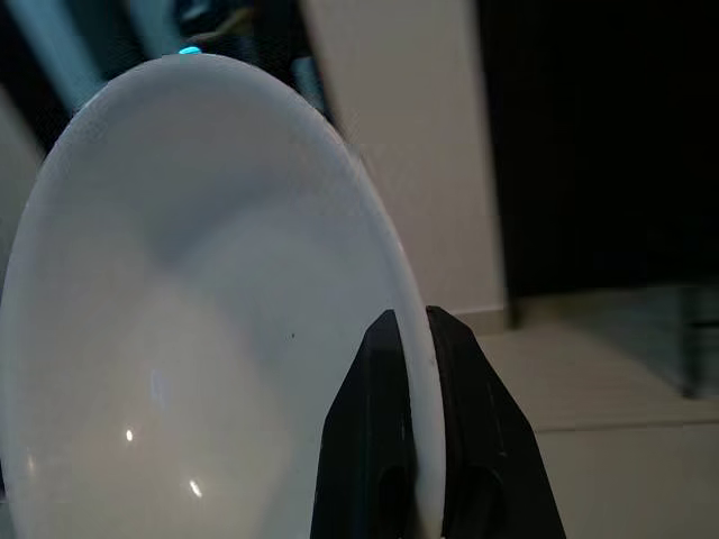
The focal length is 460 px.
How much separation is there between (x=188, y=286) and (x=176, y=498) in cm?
6.3

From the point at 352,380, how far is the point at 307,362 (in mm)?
44

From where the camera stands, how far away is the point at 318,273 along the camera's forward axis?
113 mm

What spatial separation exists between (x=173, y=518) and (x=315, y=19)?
0.939 m

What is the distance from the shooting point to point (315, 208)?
0.108 m

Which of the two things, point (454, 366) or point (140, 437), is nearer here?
point (454, 366)

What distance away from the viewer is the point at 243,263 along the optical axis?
13.0 centimetres

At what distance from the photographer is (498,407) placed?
0.232 feet

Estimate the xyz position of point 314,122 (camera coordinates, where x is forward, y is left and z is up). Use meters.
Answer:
(0.078, 0.009, 0.024)

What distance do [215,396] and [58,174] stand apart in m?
0.079

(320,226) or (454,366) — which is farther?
(320,226)

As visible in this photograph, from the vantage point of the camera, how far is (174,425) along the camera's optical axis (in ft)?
0.455

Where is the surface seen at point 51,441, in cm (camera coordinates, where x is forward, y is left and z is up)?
(13.8, 9.7, -5.5)

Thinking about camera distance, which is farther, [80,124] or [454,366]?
[80,124]

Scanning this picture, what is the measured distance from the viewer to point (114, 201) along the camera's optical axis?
132mm

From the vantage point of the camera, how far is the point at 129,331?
0.472 ft

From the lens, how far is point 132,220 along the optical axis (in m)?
0.136

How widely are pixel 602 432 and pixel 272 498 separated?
37.49 inches

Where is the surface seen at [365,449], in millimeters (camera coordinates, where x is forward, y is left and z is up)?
(65, 0, -27)

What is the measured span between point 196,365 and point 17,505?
0.064 m

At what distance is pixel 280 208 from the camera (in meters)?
0.116
